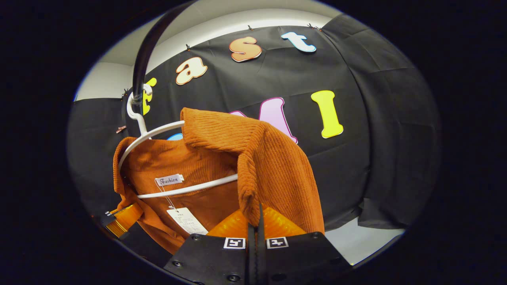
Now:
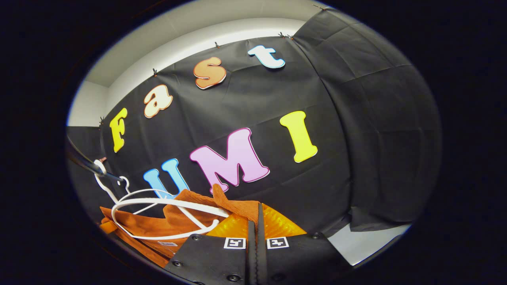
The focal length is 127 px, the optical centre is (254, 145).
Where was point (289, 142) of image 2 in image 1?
[318, 116]
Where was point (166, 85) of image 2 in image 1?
[200, 57]
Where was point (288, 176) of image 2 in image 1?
[314, 150]
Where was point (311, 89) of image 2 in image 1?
[339, 74]
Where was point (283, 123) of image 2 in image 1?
[314, 99]
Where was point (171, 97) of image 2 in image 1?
[206, 67]
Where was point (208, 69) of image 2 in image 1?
[244, 46]
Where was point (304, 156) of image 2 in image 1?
[331, 133]
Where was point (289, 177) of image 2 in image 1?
[315, 152]
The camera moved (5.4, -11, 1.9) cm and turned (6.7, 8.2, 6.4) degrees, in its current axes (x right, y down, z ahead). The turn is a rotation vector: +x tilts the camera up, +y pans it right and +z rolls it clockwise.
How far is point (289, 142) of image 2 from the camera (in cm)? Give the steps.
Match in image 1: (318, 116)
Lens distortion: too large to triangulate
Estimated depth ≈ 64.4 cm
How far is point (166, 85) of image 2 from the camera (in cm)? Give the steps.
Match in image 1: (200, 57)
Lens distortion: too large to triangulate
Estimated depth ≈ 57.7 cm
